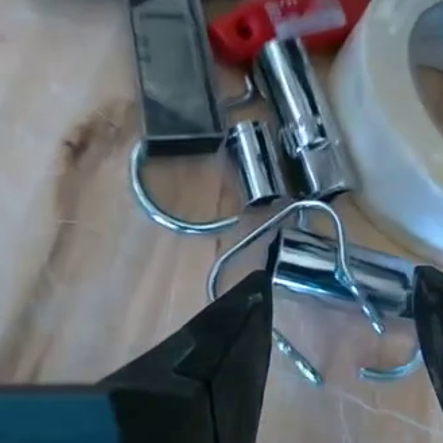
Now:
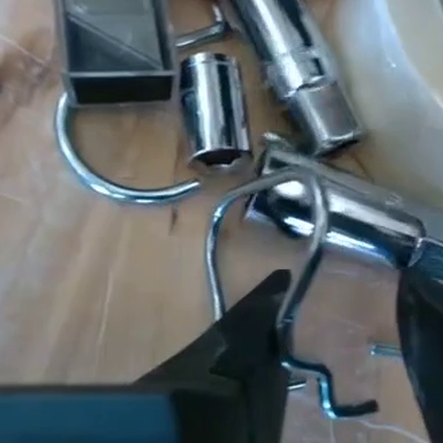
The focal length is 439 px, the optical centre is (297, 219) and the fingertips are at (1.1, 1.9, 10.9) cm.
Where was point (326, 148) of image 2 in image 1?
[327, 194]
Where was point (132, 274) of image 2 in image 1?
[188, 288]
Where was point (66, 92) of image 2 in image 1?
[138, 147]
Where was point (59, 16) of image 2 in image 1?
[138, 94]
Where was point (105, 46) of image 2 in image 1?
[171, 115]
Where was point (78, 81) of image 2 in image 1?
[153, 142]
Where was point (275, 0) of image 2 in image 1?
[294, 79]
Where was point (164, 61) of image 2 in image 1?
[215, 126]
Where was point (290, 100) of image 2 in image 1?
[298, 154]
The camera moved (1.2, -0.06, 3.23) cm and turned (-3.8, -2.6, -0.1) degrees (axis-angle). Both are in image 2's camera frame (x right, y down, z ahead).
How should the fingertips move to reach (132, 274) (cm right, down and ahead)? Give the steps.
In image 1: (188, 288)
Lens distortion: small
With the camera's turn undone = (188, 288) rotated by (3.8, 2.6, 0.1) degrees = (210, 258)
Shift in x = 210 - 132 = 78 px
Pixels from centre = 210 - 297 = -87 px
Depth = (focal length * move right - pixels from centre * move ahead) / shift = (439 * 1.2 - (-87) * 3.23) / 78 = (526.8 - (-281.01)) / 78 = 807.81 / 78 = 10.4 cm
Right of the camera = (x - centre x) * depth / focal length = (132 - 297) * 10.4 / 439 = -3.9 cm
Down from the camera = (y - centre y) * depth / focal length = (274 - 219) * 10.4 / 439 = 1.3 cm
Offset = (right, down, depth) - fingertips = (-3.9, 1.3, 10.4) - (1.1, 1.9, 10.9) = (-5.0, -0.6, -0.5) cm
Between the fingers? maybe
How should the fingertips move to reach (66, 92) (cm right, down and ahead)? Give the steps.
In image 1: (138, 147)
Lens distortion: small
With the camera's turn undone = (138, 147) rotated by (3.8, 2.6, 0.1) degrees = (158, 118)
Shift in x = 158 - 66 = 92 px
Pixels from centre = 158 - 297 = -139 px
Depth = (focal length * move right - pixels from centre * move ahead) / shift = (439 * 1.2 - (-139) * 3.23) / 92 = (526.8 - (-448.97)) / 92 = 975.77 / 92 = 10.6 cm
Right of the camera = (x - centre x) * depth / focal length = (66 - 297) * 10.6 / 439 = -5.6 cm
Down from the camera = (y - centre y) * depth / focal length = (92 - 219) * 10.6 / 439 = -3.1 cm
Offset = (right, down, depth) - fingertips = (-5.6, -3.1, 10.6) - (1.1, 1.9, 10.9) = (-6.7, -5.0, -0.3) cm
Between the fingers? no
